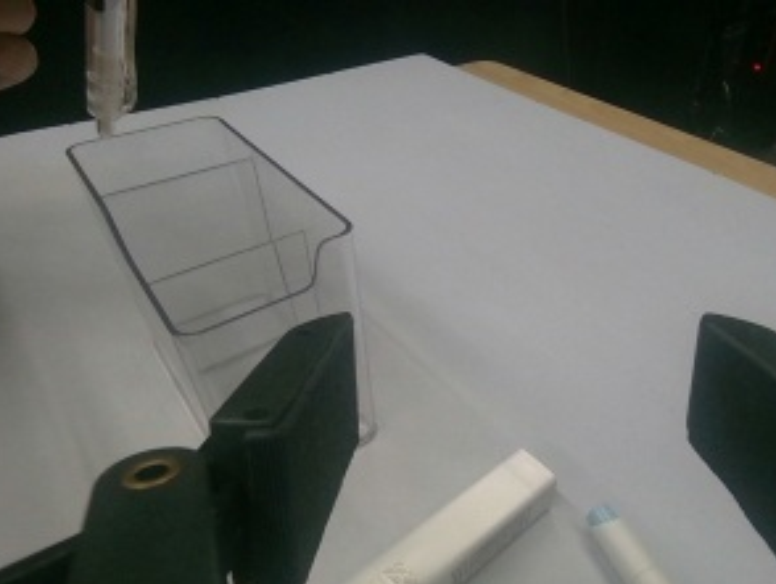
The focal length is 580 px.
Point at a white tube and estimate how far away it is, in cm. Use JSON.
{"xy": [444, 548], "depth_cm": 18.4}
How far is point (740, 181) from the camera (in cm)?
47.1
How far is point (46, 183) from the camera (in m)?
0.419
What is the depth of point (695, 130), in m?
2.001
